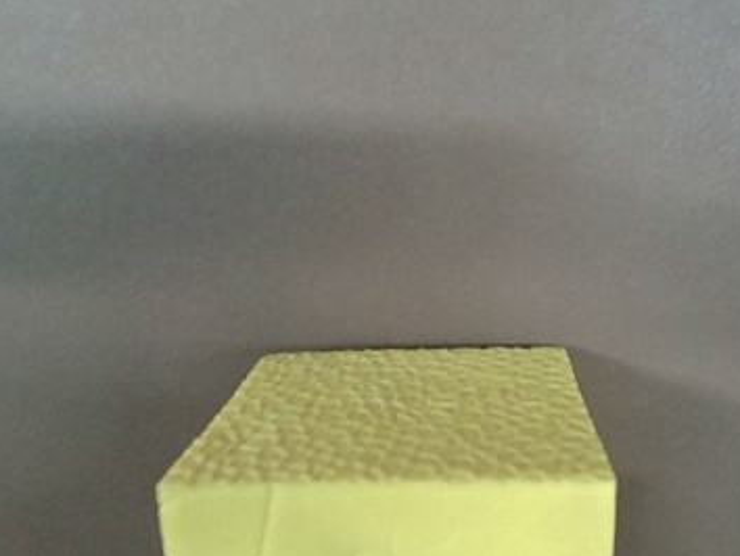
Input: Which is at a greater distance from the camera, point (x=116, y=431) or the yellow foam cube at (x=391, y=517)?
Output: point (x=116, y=431)
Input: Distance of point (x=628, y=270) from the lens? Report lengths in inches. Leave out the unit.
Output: 6.1
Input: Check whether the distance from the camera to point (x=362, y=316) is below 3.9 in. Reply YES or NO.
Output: NO
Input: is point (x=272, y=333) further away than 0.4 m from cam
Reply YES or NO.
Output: NO
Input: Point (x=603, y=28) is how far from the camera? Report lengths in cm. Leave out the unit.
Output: 14.8
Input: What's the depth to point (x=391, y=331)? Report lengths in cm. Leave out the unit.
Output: 16.7
